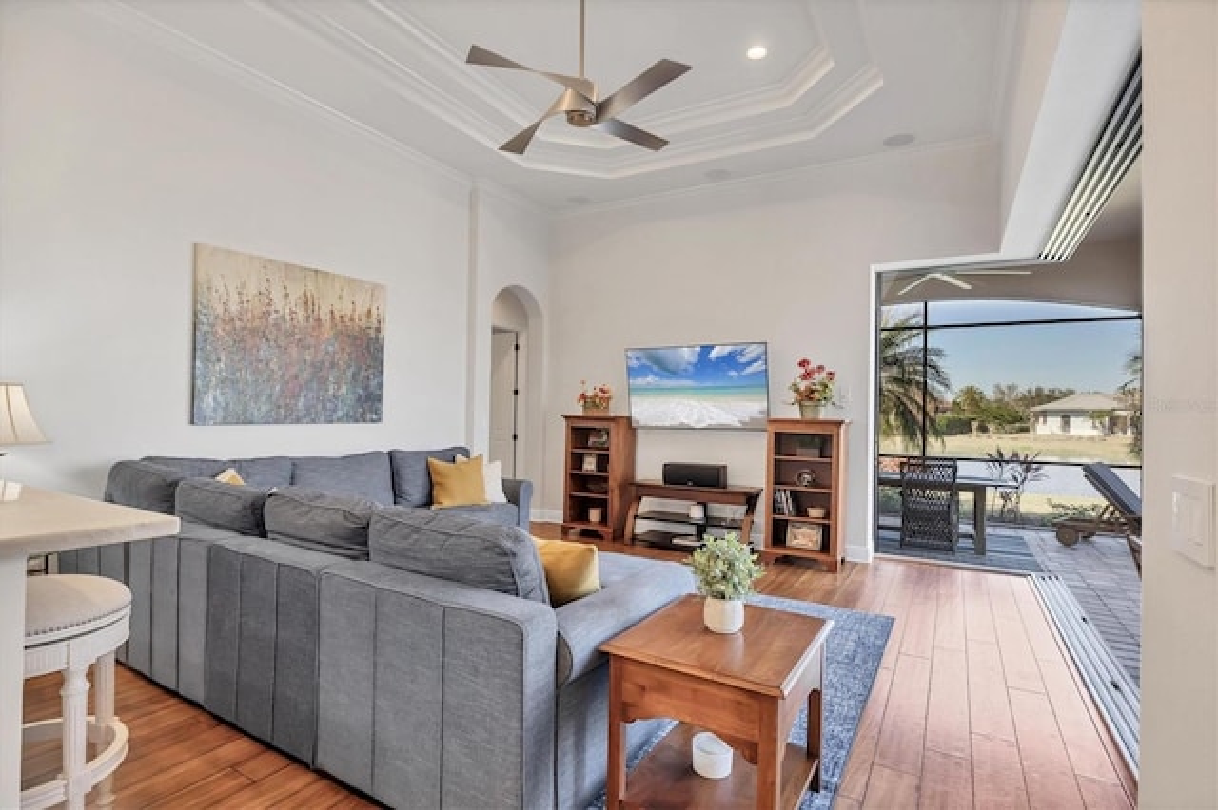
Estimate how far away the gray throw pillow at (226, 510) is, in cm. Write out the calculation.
Edge pixels: (174, 497), (263, 515)
Physical size ≈ 37.9 cm
Size in the image = √((263 - 174)² + (515 - 497)²) = 91 px
Focal length ≈ 610 px
Depth = focal length × physical size / size in the image = 610 × 37.9 / 91 = 254.1 cm
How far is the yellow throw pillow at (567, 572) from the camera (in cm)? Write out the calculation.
Edge pixels: (558, 539), (558, 606)
Physical size ≈ 22.4 cm
Size in the image = 606 - 539 = 67 px
Depth = focal length × physical size / size in the image = 610 × 22.4 / 67 = 203.9 cm
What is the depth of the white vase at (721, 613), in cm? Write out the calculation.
Edge pixels: (702, 615), (745, 615)
Physical size ≈ 13.0 cm
Size in the image = 745 - 702 = 43 px
Depth = focal length × physical size / size in the image = 610 × 13.0 / 43 = 184.4 cm
